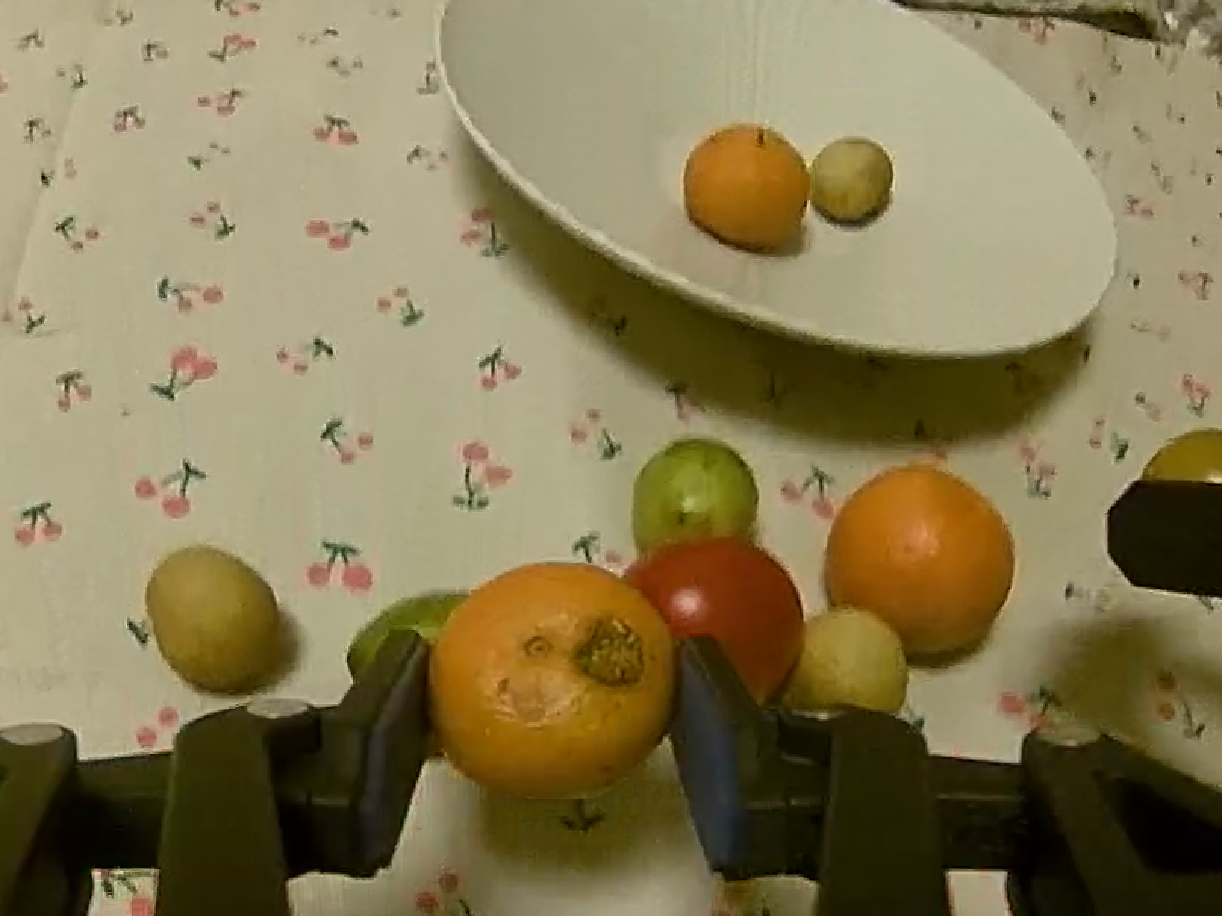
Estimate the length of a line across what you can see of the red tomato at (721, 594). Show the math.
Physical span ≈ 3.4 cm
Edges: (662, 547), (797, 655)
Span in pixels = √((797 − 662)² + (655 − 547)²) = 173 px
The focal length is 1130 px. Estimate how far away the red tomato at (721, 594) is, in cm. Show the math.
Distance from the camera = focal length × physical span ÷ span in pixels = 1130 × 3.4 ÷ 173 = 22.2 cm
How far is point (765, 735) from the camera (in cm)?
11.4
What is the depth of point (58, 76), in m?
0.341
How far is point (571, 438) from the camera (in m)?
0.267
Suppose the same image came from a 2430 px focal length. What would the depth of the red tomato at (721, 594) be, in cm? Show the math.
Distance from the camera = focal length × physical span ÷ span in pixels = 2430 × 3.4 ÷ 173 = 47.8 cm
